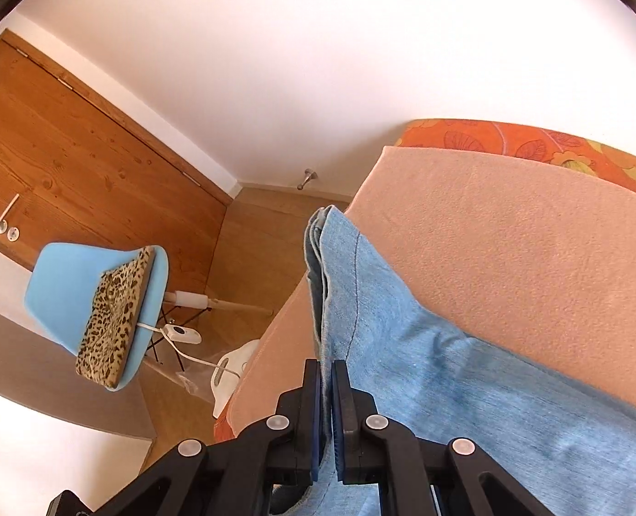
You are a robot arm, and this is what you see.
Input: distance from the surface at (x=428, y=142) to the orange flowered sheet at (x=523, y=145)?
A: 4.4 cm
B: 6.8 cm
C: 10.4 cm
D: 15.9 cm
Output: D
Input: what depth is the peach blanket at (x=523, y=260) at
A: 42.1 cm
B: 23.5 cm
Output: B
Input: At what distance from the camera does the pants at (x=431, y=365) appear?
A: 21.7 cm
B: 6.7 cm
C: 14.6 cm
D: 9.9 cm
Output: A
Input: Depth-wise, the surface at (x=428, y=142) or the orange flowered sheet at (x=523, y=145): which comes first?
A: the orange flowered sheet at (x=523, y=145)
B: the surface at (x=428, y=142)
Output: A
Input: What distance separates the surface at (x=132, y=396) from the camera?
A: 114.7 cm
B: 77.2 cm
Output: A
